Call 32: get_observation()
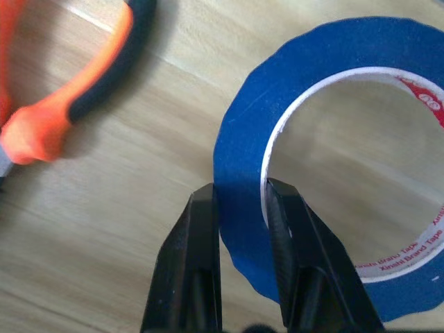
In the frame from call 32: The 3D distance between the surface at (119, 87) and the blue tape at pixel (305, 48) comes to 0.082 m.
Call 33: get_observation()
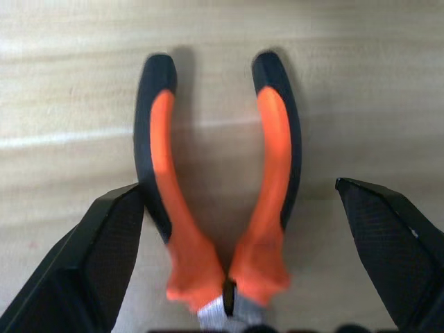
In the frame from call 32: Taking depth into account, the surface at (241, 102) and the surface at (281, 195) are 0.035 m apart.
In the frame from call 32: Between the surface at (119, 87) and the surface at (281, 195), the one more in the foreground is the surface at (281, 195).
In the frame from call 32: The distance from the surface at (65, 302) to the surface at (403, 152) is 0.186 m.
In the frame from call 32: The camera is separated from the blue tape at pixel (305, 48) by 0.095 m.
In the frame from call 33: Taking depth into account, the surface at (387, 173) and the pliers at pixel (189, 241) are 0.093 m apart.
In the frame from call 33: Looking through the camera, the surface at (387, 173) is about 0.121 m away.
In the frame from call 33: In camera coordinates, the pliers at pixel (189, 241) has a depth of 0.094 m.
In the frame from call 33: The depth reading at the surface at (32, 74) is 0.114 m.
